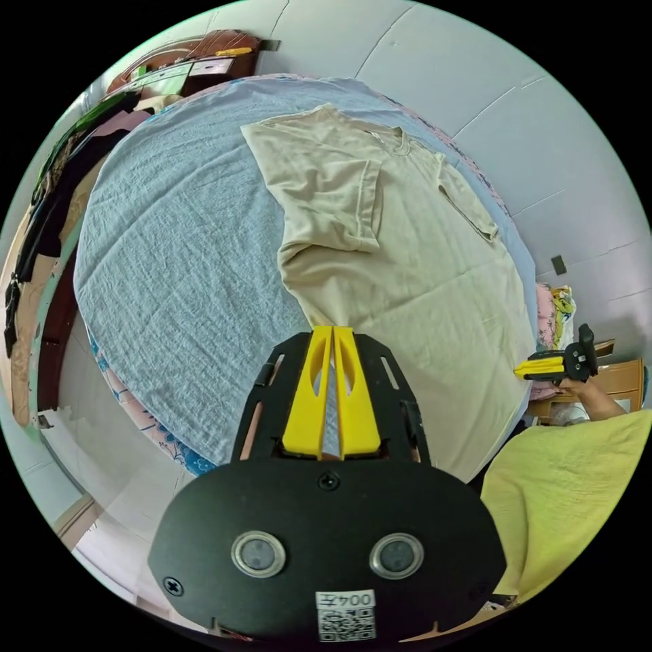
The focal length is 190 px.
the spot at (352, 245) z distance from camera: 0.225 m
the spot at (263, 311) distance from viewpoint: 0.199 m
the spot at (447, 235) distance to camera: 0.322 m
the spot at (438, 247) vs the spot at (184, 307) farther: The spot at (438, 247)
